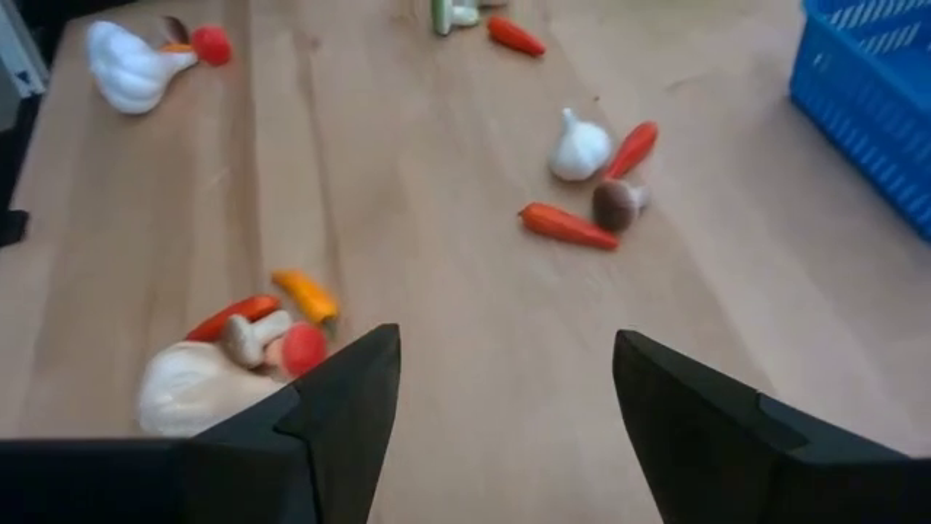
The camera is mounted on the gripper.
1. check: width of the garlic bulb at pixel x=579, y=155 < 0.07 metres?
yep
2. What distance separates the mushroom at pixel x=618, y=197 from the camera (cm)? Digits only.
25.1
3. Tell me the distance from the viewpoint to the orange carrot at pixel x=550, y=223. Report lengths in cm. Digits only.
26.2
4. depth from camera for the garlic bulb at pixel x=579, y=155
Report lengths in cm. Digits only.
26.8
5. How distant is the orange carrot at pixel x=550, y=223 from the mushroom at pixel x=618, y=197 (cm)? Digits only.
3.8
